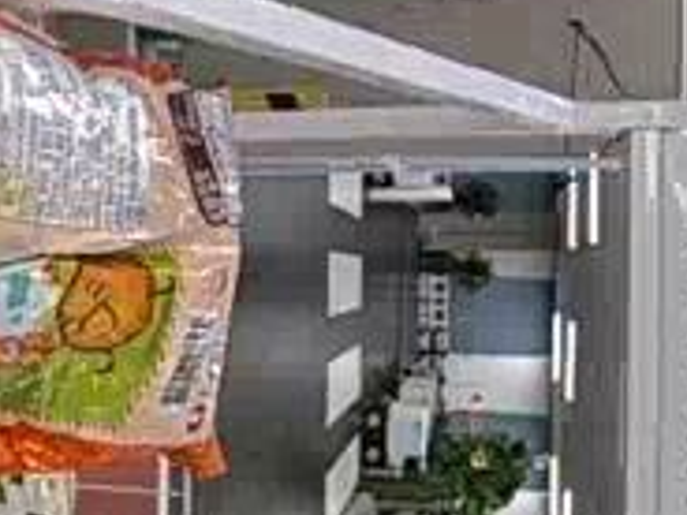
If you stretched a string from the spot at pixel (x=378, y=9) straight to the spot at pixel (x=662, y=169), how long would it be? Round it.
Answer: 1.8 m.
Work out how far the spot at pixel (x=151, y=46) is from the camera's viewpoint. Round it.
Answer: 1.7 m.
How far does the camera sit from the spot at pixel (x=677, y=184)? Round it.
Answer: 0.4 m.
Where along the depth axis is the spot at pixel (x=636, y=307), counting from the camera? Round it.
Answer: 0.4 m.
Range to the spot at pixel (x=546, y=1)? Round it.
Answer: 2.1 m.
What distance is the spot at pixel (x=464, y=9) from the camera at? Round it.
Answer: 2.1 m.
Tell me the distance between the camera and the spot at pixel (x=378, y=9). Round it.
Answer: 2.1 m.
